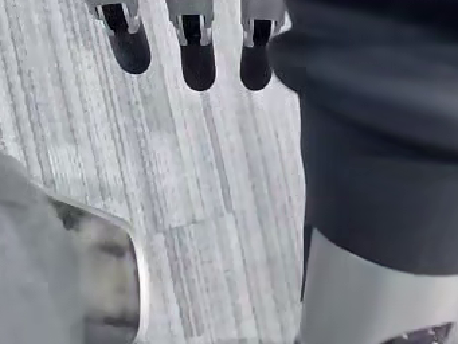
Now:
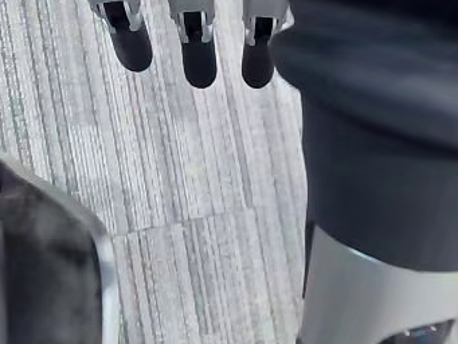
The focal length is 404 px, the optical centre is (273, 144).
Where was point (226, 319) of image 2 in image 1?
[209, 321]
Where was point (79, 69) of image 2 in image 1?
[56, 89]
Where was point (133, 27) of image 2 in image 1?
on the gripper
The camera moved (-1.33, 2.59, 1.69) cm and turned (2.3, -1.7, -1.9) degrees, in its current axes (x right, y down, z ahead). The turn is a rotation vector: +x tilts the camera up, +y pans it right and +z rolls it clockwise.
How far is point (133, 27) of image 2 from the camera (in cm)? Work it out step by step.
Match in image 1: it moves with the camera, so can't triangulate
Estimated depth ≈ 14.4 cm
